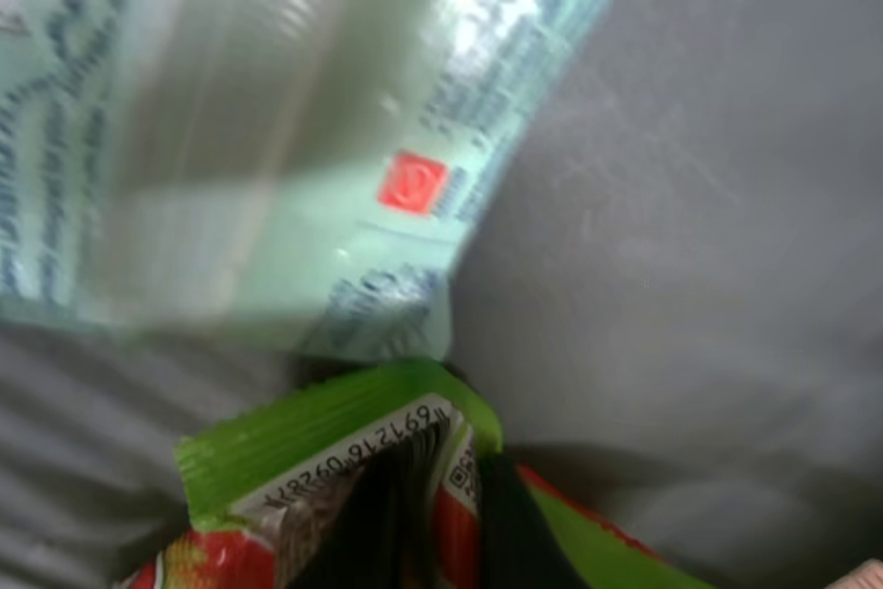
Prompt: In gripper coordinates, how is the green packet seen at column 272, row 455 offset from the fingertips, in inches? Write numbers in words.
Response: One inch left / zero inches up / zero inches back

